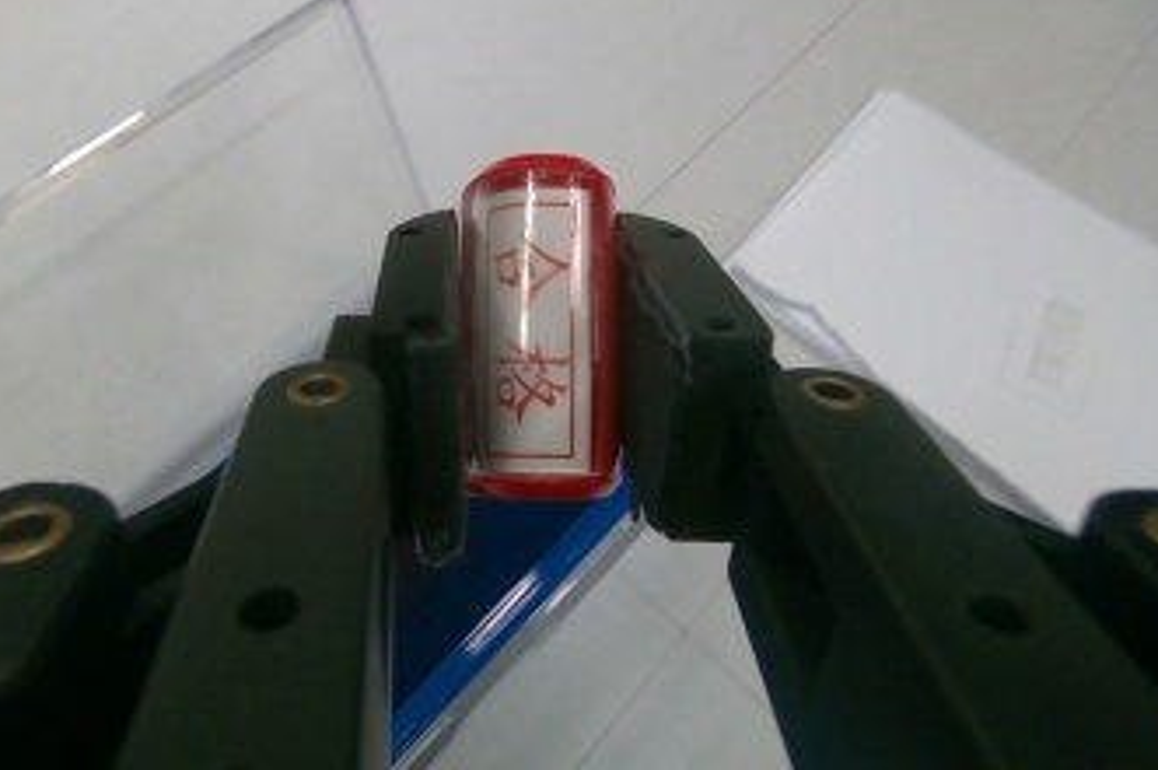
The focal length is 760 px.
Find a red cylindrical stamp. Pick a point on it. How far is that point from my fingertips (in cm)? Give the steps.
Where the fingertips would meet: at (516, 317), depth: about 10.8 cm
Red cylindrical stamp: at (540, 197), depth: about 10.3 cm
Forward = object depth - fingertip depth = 10.3 - 10.8 = -0.5 cm
Right of the fingertips: about 0.3 cm
Down from the fingertips: about -1.6 cm
Total distance = sqrt(forward^2 + right^2 + down^2) = sqrt((-0.5)^2 + 0.3^2 + (-1.6)^2) = 1.7 cm
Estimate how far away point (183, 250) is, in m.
0.238
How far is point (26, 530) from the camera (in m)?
0.063
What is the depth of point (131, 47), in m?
0.272
